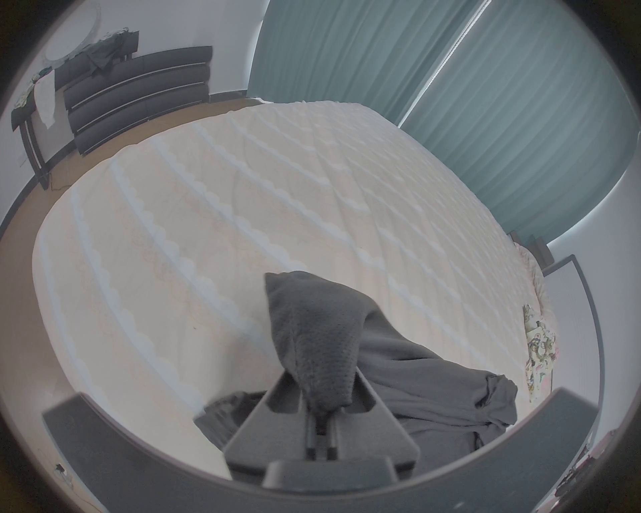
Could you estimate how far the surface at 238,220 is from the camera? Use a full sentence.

In camera coordinates, the surface at 238,220 has a depth of 187 millimeters.

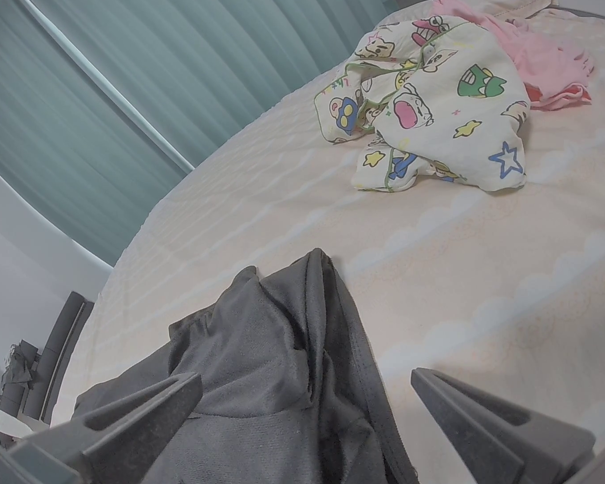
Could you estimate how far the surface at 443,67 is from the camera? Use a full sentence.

In camera coordinates, the surface at 443,67 has a depth of 169 millimeters.

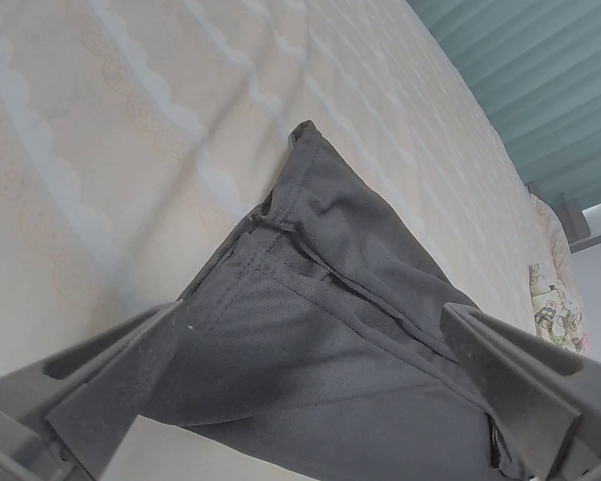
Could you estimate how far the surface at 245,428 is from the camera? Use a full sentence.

In camera coordinates, the surface at 245,428 has a depth of 133 millimeters.

